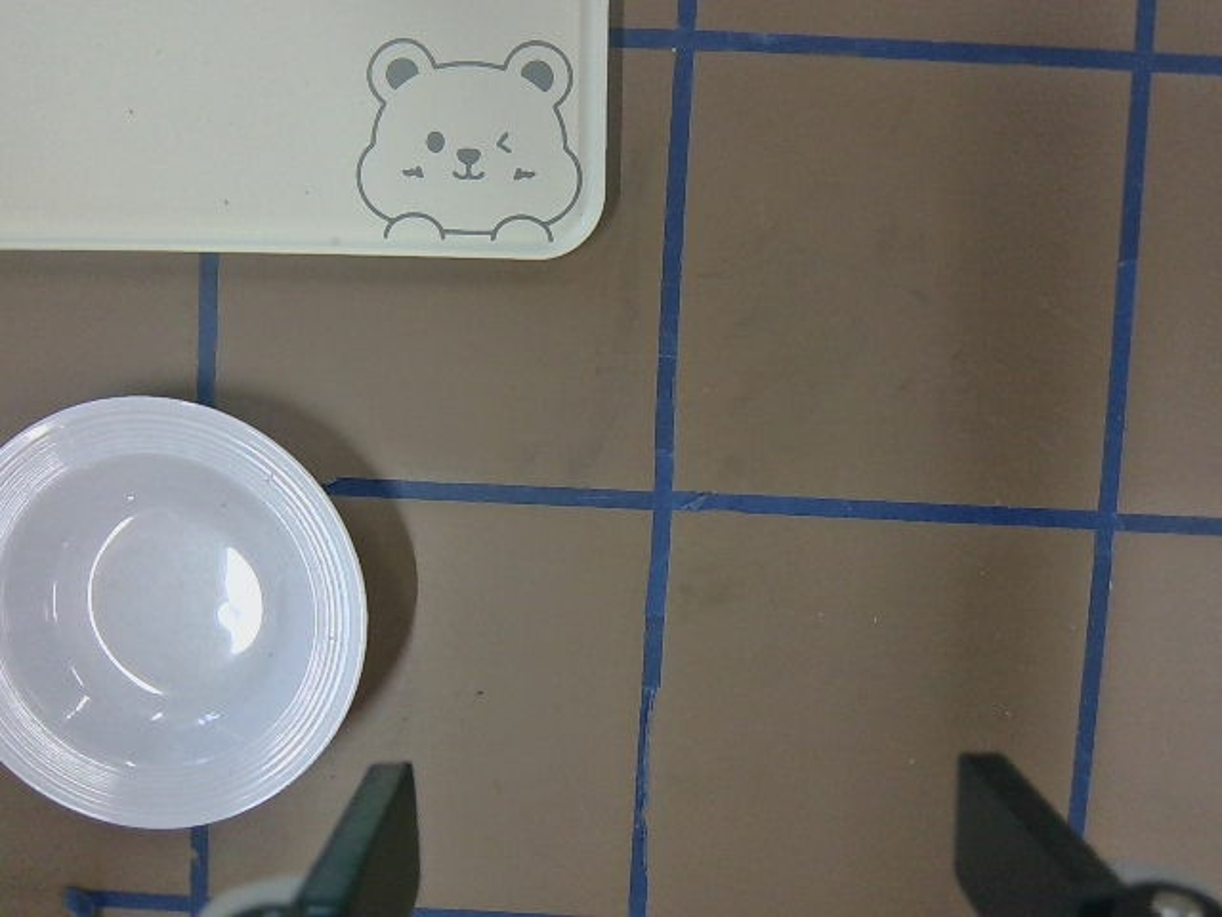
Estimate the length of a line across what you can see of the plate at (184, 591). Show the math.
Real size ≈ 22.1 cm
Edges: (183, 404), (183, 826)
Size in pixels = 826 − 404 = 422 px
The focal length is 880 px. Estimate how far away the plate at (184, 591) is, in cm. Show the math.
Distance = focal length × real size ÷ size in pixels = 880 × 22.1 ÷ 422 = 46.1 cm
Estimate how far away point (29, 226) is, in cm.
46.3
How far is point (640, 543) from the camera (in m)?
0.48
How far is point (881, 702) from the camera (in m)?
0.48
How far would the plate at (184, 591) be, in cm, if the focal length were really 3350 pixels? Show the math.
Distance = focal length × real size ÷ size in pixels = 3350 × 22.1 ÷ 422 = 175.4 cm
